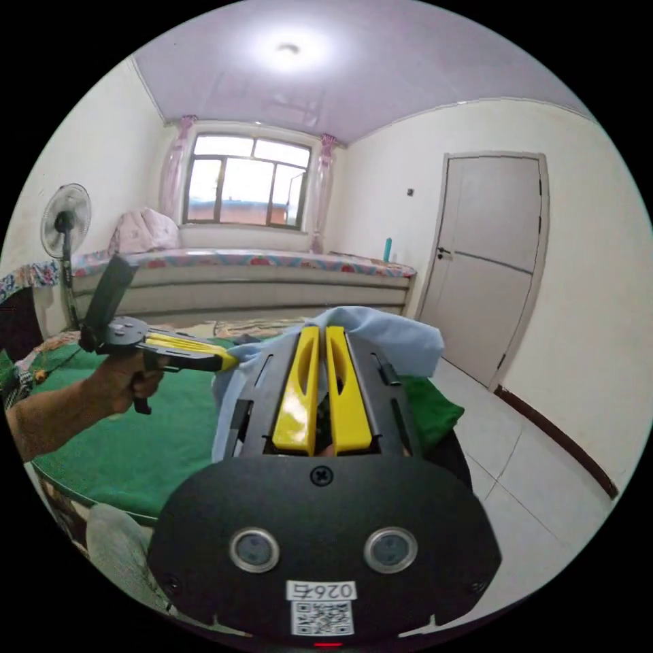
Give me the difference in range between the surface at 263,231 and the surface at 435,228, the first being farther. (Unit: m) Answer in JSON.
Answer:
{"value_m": 1.14}
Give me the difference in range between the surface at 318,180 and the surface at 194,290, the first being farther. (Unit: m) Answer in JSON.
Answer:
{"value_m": 1.60}
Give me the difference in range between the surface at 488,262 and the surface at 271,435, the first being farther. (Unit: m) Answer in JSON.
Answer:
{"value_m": 1.42}
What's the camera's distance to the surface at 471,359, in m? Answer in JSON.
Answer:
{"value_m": 1.80}
